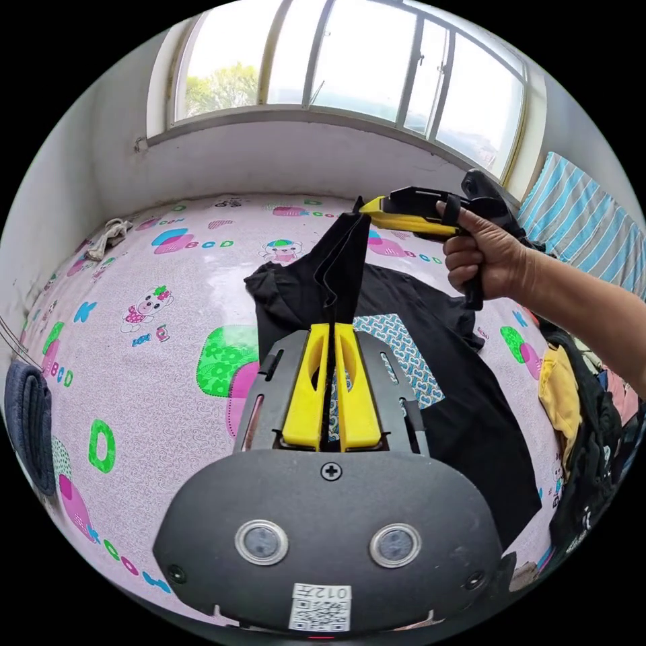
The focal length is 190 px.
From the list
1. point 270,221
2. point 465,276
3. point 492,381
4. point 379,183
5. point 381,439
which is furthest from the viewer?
point 379,183

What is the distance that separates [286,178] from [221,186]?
0.395 metres

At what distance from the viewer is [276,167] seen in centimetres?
80.6

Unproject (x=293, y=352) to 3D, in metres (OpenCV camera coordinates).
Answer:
(-0.017, 0.013, 0.098)

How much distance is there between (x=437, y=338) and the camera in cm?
37.0

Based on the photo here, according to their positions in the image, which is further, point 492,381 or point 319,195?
point 319,195

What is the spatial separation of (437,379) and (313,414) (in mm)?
324

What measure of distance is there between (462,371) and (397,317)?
0.182 metres

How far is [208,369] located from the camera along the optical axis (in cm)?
27.0

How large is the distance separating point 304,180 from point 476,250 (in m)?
1.085

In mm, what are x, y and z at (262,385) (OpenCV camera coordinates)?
(-28, 26, 80)

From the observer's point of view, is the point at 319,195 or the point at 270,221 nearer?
the point at 270,221

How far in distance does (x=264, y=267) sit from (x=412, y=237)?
2.214 feet

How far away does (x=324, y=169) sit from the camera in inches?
33.09

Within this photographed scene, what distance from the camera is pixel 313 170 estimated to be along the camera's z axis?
843 millimetres

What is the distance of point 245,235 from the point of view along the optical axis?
1.851ft

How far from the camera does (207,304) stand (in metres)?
0.355

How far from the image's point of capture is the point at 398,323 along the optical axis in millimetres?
388

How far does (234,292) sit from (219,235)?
1.097 ft

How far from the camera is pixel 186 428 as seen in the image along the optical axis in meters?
0.207

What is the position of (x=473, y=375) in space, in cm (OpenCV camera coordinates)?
(30.9, 10.0, 31.7)

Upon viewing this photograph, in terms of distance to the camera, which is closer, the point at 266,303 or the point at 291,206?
the point at 266,303

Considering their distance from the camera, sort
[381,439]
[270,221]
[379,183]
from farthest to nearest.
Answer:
[379,183]
[270,221]
[381,439]
